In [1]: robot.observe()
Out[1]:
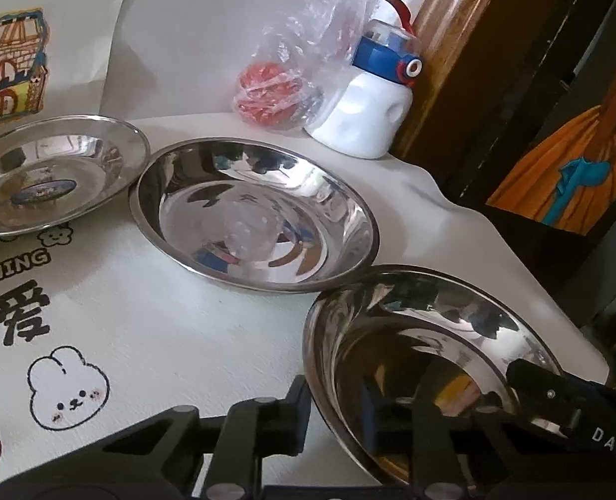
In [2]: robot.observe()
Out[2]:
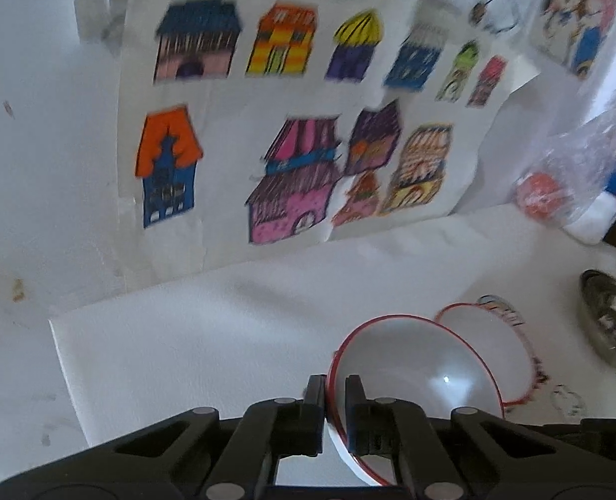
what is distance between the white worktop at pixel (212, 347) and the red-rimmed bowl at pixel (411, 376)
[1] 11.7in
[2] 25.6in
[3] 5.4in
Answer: 3
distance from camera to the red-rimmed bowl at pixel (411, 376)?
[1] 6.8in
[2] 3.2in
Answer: 1
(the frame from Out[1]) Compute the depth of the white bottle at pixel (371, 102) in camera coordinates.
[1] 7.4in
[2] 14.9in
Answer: 2
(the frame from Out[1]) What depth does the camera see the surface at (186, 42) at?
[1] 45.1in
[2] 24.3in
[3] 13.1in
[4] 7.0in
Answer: 3
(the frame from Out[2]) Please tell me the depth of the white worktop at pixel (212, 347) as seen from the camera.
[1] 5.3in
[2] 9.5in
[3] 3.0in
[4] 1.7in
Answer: 2
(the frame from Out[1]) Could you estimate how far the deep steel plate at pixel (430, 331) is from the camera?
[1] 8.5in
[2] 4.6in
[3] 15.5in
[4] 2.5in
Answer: 1
